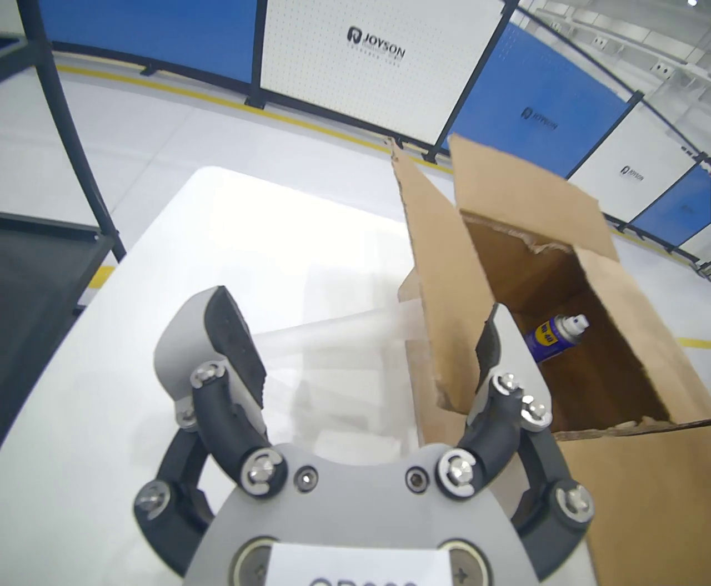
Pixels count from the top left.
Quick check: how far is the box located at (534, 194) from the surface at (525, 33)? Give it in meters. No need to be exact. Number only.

2.2

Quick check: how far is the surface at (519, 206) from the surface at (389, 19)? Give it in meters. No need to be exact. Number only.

2.0

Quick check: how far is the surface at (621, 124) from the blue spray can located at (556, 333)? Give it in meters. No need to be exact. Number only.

3.0

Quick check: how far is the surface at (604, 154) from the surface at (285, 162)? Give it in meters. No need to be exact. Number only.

2.8

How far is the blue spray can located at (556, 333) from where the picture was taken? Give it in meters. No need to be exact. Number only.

0.3

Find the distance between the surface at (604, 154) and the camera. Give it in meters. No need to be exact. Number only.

2.3

